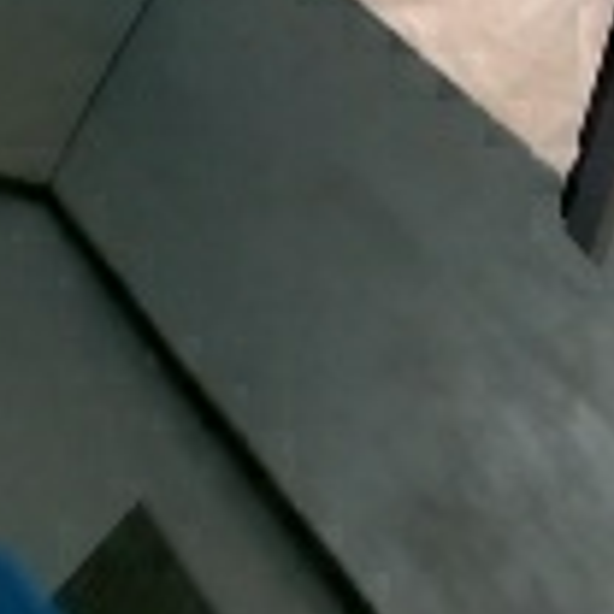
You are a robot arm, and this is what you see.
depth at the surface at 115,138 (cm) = 49.0
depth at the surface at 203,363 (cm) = 42.3
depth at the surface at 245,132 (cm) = 49.0
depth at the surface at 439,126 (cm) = 49.1
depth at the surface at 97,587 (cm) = 26.2
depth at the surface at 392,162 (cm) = 47.9
